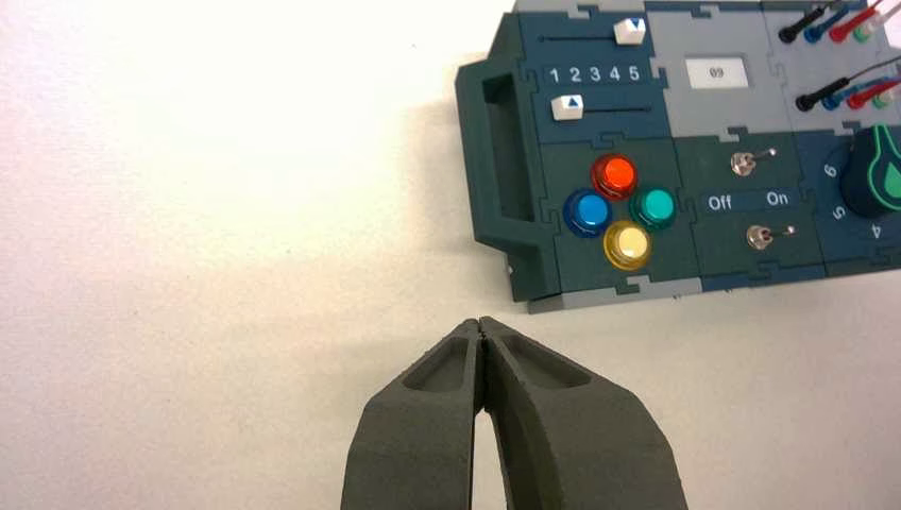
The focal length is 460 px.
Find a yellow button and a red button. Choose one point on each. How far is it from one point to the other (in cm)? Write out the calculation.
Yellow button: at (627, 239), depth ≈ 29.7 cm
Red button: at (614, 175), depth ≈ 30.3 cm
Offset across the image ≈ 4.3 cm
Depth offset = 30.3 − 29.7 = 0.6 cm
Distance = √(offset across the image² + depth offset²) = √(4.3² + 0.6²) = 4.3 cm
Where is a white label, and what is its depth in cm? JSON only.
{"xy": [714, 73], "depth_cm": 34.0}
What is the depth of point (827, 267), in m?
0.325
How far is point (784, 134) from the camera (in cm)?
34.0
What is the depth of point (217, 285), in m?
0.344
